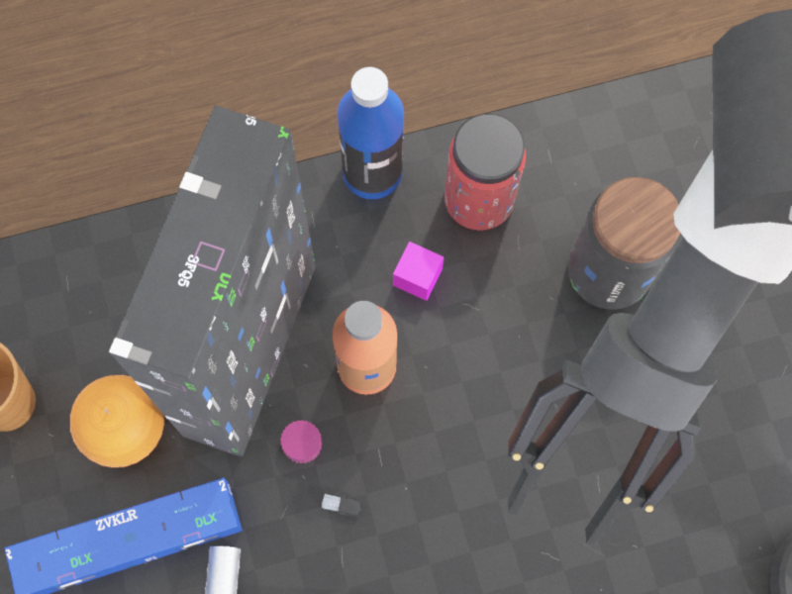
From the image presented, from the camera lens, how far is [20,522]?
3.564ft

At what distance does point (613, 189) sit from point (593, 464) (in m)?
0.254

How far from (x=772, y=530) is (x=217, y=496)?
49.2 centimetres

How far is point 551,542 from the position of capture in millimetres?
1084

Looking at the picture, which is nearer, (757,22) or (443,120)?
(757,22)

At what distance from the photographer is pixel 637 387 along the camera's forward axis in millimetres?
677

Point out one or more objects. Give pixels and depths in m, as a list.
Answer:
- cap [301, 442]: 1.090 m

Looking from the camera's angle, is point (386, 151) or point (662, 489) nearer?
point (662, 489)

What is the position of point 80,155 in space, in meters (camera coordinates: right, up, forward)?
(-0.492, 0.220, 1.910)

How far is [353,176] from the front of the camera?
3.734 ft

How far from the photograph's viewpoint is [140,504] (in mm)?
1056

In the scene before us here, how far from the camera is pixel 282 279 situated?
1.016 meters

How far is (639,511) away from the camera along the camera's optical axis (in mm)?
1092

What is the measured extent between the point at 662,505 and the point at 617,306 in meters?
0.185

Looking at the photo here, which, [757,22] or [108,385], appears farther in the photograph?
[108,385]

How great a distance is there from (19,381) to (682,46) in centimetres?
130.9

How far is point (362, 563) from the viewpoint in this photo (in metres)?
1.077

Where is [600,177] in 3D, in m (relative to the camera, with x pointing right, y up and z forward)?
(0.198, 0.116, 1.186)
